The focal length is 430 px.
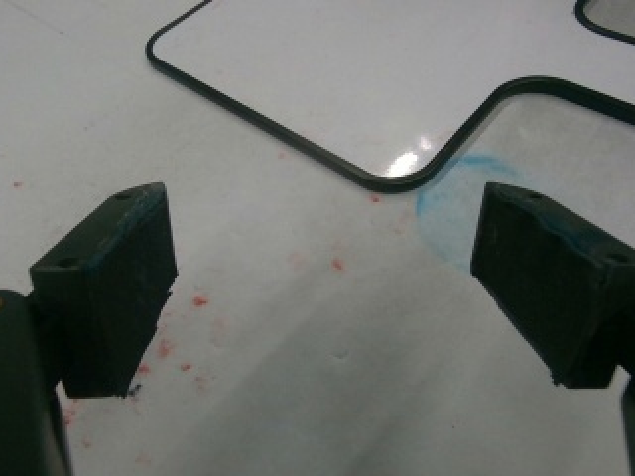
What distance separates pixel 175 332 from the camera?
0.154m

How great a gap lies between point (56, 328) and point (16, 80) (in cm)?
26.1

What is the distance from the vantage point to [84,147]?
22.8 cm

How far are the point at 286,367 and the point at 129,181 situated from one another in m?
0.127

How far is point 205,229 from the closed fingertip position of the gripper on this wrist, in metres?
0.112

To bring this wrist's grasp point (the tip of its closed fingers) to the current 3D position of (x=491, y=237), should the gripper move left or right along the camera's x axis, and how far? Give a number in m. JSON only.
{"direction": "right", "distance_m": 0.043}

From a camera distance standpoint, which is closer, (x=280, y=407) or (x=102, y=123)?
(x=280, y=407)

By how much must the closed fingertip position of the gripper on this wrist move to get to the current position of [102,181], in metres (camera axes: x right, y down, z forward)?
(-0.107, -0.023, 0.101)

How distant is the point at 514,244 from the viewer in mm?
98

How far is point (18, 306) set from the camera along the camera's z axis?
70 mm

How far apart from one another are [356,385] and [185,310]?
71 mm

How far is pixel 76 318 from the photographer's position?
0.074 m

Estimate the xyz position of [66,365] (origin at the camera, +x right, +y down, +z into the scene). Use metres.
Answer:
(-0.046, 0.024, 0.077)

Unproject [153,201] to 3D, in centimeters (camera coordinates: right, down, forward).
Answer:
(-3.8, -0.9, 9.9)

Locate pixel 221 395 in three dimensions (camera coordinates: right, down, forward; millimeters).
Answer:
(-32, 52, 141)

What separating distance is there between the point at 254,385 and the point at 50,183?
13.7cm

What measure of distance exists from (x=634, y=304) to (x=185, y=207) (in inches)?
7.24

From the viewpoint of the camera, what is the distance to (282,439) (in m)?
0.137

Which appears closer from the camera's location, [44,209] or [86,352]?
[86,352]

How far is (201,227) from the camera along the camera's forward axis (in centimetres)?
20.5

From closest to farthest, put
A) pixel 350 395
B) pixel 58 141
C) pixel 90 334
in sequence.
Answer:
pixel 90 334
pixel 350 395
pixel 58 141

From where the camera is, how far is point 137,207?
9.2 centimetres

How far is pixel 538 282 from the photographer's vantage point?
91 millimetres

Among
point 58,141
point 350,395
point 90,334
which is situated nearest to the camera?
point 90,334

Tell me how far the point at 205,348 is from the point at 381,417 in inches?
2.69

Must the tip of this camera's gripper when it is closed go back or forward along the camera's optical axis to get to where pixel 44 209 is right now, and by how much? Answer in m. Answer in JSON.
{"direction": "forward", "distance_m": 0.073}
